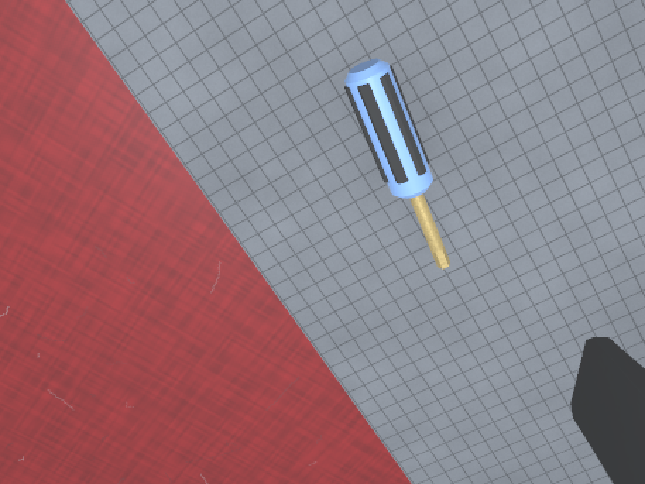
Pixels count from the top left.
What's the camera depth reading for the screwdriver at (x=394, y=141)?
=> about 9.7 inches
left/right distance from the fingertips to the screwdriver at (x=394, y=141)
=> right: 2.1 inches
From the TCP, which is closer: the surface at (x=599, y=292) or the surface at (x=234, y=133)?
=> the surface at (x=234, y=133)
